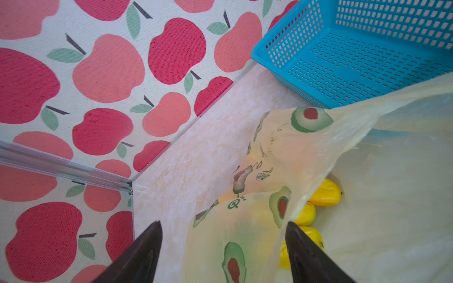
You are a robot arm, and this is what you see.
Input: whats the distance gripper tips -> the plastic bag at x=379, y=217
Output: about 29.3cm
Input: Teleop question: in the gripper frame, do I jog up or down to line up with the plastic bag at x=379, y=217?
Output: down
